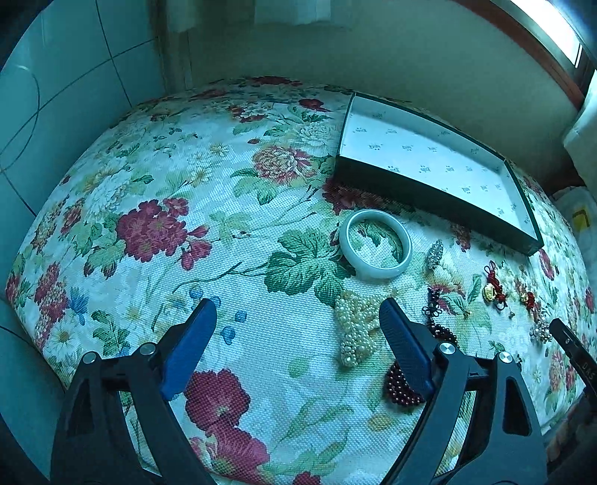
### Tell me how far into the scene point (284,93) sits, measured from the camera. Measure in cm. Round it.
41 cm

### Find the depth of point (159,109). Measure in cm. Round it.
33 cm

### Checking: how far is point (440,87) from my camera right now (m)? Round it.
0.42 m

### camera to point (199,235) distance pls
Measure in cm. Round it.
19 cm

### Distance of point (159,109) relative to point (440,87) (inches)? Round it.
26 in

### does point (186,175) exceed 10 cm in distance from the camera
yes

